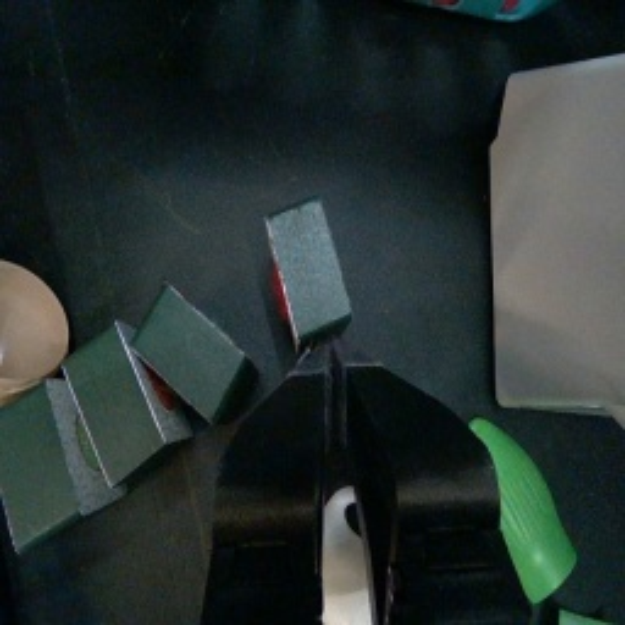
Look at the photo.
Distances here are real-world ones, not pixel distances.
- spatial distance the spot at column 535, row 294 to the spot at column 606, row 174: 0.036 m
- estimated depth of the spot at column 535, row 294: 0.139 m
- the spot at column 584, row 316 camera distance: 0.119 m
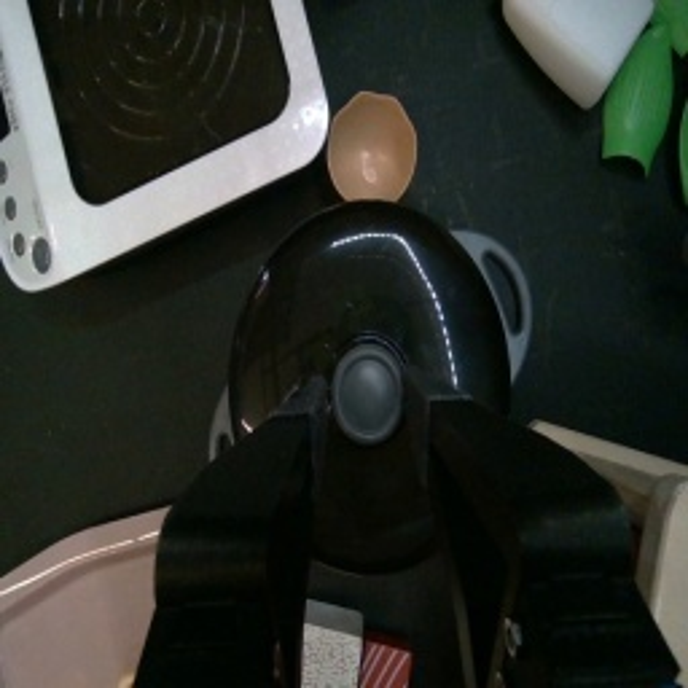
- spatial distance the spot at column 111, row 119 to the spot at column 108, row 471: 0.143 m
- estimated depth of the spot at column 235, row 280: 0.236 m
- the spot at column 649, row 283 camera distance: 0.226 m
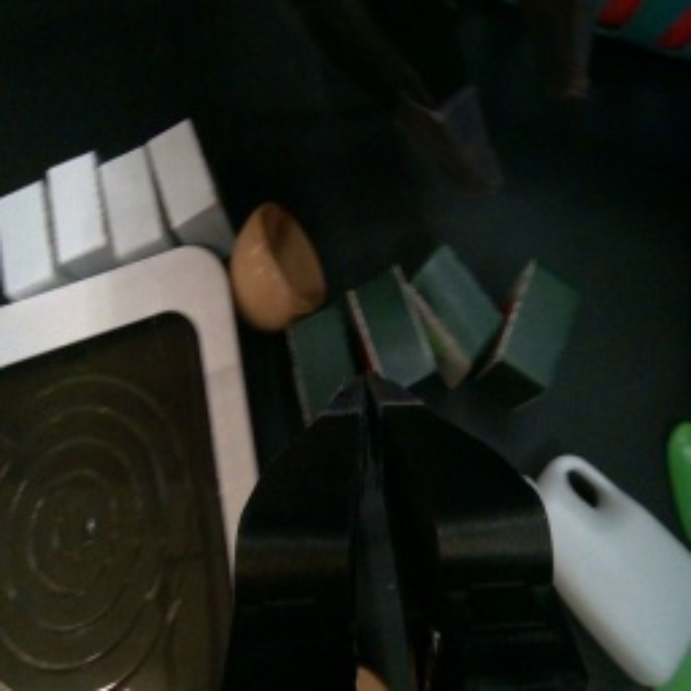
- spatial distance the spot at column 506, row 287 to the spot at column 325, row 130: 0.114 m
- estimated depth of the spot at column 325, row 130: 0.230 m
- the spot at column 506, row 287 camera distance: 0.207 m
